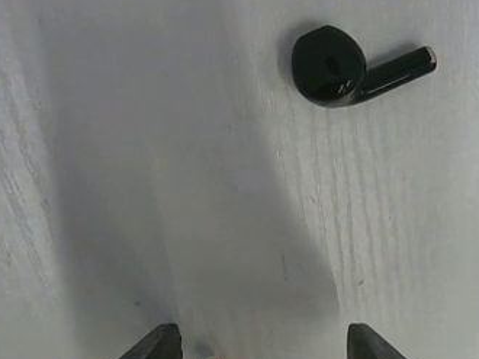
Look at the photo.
Query: Which way should the gripper drift, right or left, to bump into the black earbud at [349, 64]?
Result: right
Query: If the robot kept only the right half of the image, would the black earbud at [349, 64] still be visible?
Result: yes
